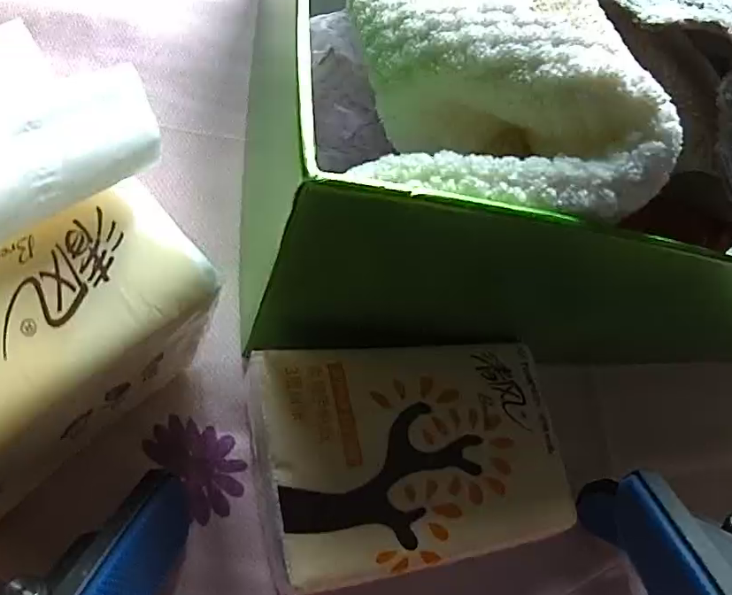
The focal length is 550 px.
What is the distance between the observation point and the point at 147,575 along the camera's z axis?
0.294 ft

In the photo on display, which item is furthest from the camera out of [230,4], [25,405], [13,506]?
[230,4]

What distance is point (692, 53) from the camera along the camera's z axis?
10.6cm

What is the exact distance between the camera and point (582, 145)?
9.9 cm

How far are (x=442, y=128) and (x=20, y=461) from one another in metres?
0.105

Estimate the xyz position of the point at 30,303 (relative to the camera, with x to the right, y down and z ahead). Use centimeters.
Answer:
(-5.2, 0.0, 7.3)

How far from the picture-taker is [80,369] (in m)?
0.076

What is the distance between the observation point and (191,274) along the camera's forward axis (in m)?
0.090

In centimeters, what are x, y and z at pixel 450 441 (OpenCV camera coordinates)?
(1.9, 3.2, 11.7)

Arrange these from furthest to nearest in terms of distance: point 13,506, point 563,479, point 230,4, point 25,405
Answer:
1. point 230,4
2. point 563,479
3. point 13,506
4. point 25,405

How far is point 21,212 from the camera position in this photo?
71 mm

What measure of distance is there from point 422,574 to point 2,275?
0.113 meters

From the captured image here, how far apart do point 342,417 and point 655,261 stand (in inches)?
3.00

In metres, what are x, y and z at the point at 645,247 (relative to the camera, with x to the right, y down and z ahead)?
(0.057, -0.011, 0.101)

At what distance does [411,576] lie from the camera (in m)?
0.121

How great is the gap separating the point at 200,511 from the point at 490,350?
8.1 centimetres

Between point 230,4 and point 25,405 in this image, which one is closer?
point 25,405

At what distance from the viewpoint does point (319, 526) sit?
100 millimetres

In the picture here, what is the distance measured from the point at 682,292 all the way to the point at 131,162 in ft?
0.425

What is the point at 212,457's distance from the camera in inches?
4.78

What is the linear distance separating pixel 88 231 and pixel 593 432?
0.153 metres

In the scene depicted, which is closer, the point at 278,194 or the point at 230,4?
the point at 278,194
